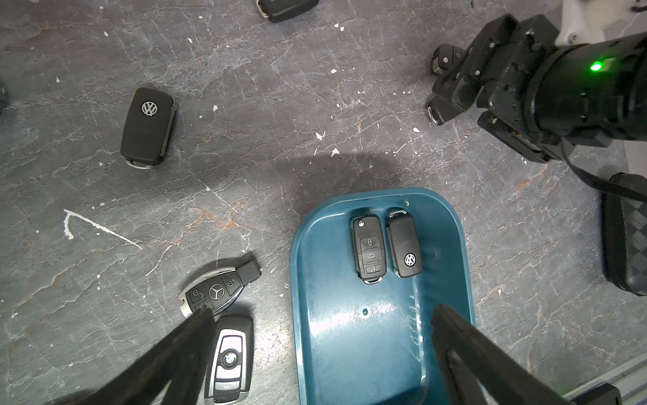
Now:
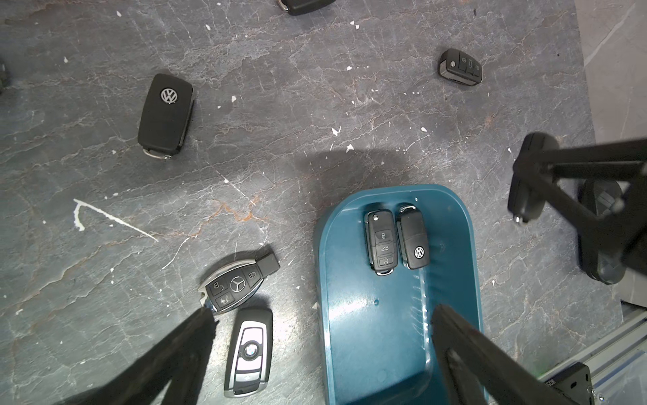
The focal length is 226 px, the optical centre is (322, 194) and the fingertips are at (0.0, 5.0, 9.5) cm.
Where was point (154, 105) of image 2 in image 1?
[136, 118]
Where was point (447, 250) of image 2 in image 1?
[441, 257]
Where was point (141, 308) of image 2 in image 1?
[125, 313]
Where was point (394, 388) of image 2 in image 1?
[386, 402]
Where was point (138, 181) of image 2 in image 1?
[123, 191]
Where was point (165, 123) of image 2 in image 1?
[146, 135]
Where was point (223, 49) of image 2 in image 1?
[205, 60]
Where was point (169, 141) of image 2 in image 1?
[150, 152]
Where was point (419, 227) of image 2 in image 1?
[410, 233]
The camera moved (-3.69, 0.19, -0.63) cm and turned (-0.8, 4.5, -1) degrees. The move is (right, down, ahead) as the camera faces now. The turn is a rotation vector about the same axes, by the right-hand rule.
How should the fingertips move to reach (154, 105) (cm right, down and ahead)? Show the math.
Match in image 1: (136, 118)
Lens distortion: small
Corrected for the turn = (136, 118) rotated by (0.8, -4.5, 1) degrees = (105, 105)
Shift in x = 105 - 154 = -49 px
Pixels from centre = 105 - 322 = -217 px
Depth = (focal length * move right - pixels from centre * move ahead) / shift = (226 * (-3.69) - (-217) * (-0.63)) / (-49) = (-833.94 - 136.71) / (-49) = -970.65 / (-49) = 19.8 cm
Right of the camera ≈ -14.7 cm
Down from the camera ≈ -7.2 cm
Offset = (right, down, depth) - fingertips = (-14.7, -7.2, 19.8) - (0.0, 5.0, 9.5) = (-14.7, -12.2, 10.3) cm
Would closing now pinch that exact spot? no
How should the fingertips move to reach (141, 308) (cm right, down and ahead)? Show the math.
Match in image 1: (125, 313)
Lens distortion: small
Corrected for the turn = (125, 313) rotated by (0.8, -4.5, 1) degrees = (91, 314)
Shift in x = 91 - 141 = -50 px
Pixels from centre = 91 - 322 = -231 px
Depth = (focal length * move right - pixels from centre * move ahead) / shift = (226 * (-3.69) - (-231) * (-0.63)) / (-50) = (-833.94 - 145.53) / (-50) = -979.47 / (-50) = 19.6 cm
Right of the camera ≈ -15.8 cm
Down from the camera ≈ 9.3 cm
Offset = (right, down, depth) - fingertips = (-15.8, 9.3, 19.6) - (0.0, 5.0, 9.5) = (-15.8, 4.3, 10.1) cm
Would closing now pinch that exact spot? no
